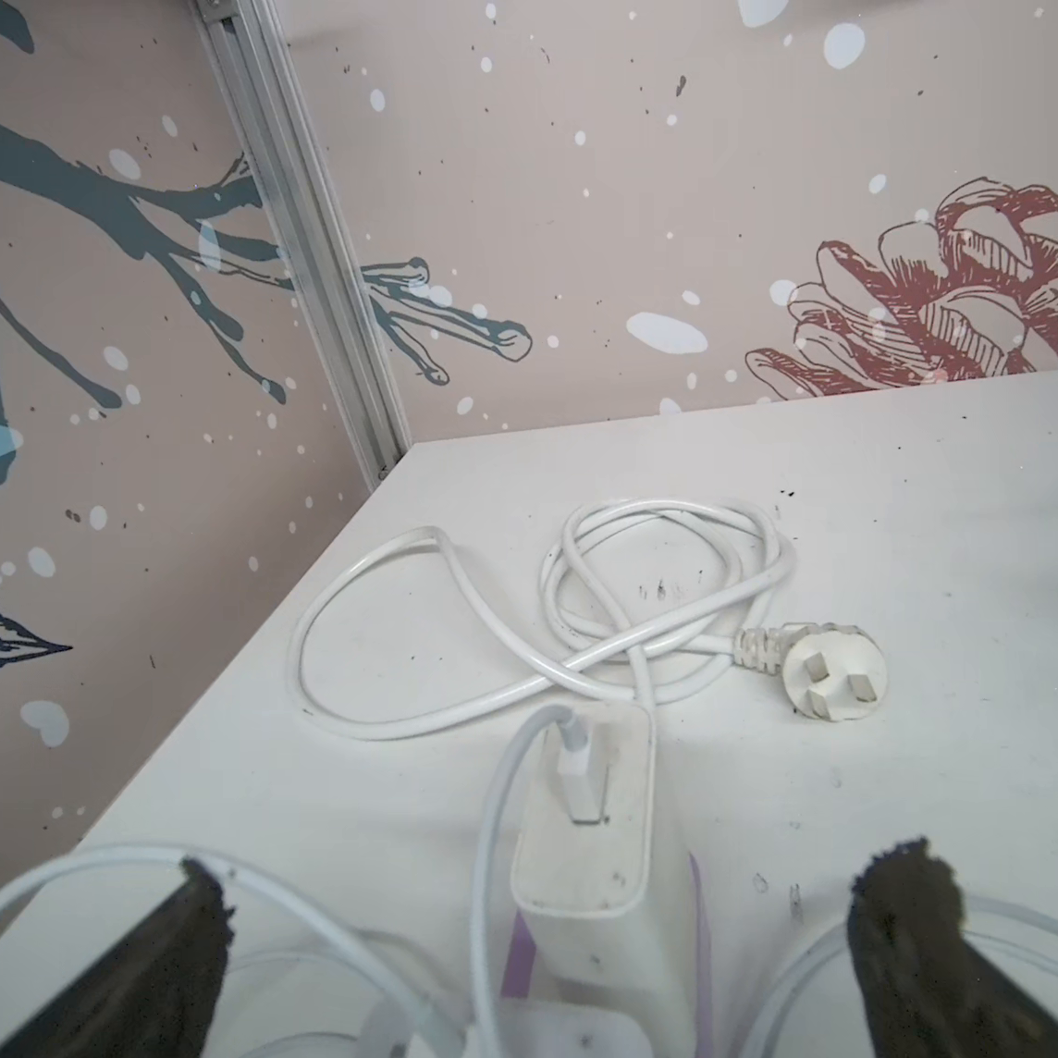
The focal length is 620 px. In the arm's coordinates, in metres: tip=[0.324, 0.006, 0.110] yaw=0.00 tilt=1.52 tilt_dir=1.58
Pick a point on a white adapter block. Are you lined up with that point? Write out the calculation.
White adapter block: pixel (594, 844)
Spot straight below the gripper: (553, 987)
Error right in the picture ≈ 0.010 m
Error up in the picture ≈ 0.017 m
Picture right, in the arm's axes = (cos(yaw), sin(yaw)) = (cos(0.00), sin(0.00)) = (1.000, 0.000)
Picture up, in the arm's axes = (-sin(yaw), cos(yaw)) = (0.000, 1.000)
Move = error right × picture right + error up × picture up = 0.010 × (1.000, 0.000) + 0.017 × (0.000, 1.000) = (0.010, 0.017) m
Goal = tip + move = (0.324, 0.006) + (0.010, 0.017) = (0.334, 0.023) m
Length of the move = √(0.010² + 0.017²) = 0.01972 m
Lined up (within 0.02 m)? 0.01972 < 0.02, so yes
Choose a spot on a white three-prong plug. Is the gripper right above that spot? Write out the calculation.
White three-prong plug: pixel (834, 673)
Spot straight below the gripper: (553, 987)
Error right in the picture ≈ 0.098 m
Error up in the picture ≈ 0.116 m
Picture right, in the arm's axes = (cos(yaw), sin(yaw)) = (cos(0.00), sin(0.00)) = (1.000, 0.000)
Picture up, in the arm's axes = (-sin(yaw), cos(yaw)) = (0.000, 1.000)
Move = error right × picture right + error up × picture up = 0.098 × (1.000, 0.000) + 0.116 × (0.000, 1.000) = (0.098, 0.116) m
Goal = tip + move = (0.324, 0.006) + (0.098, 0.116) = (0.422, 0.122) m
Length of the move = √(0.098² + 0.116²) = 0.152 m
Lined up (within 0.02 m)? 0.152 ≥ 0.02, so no
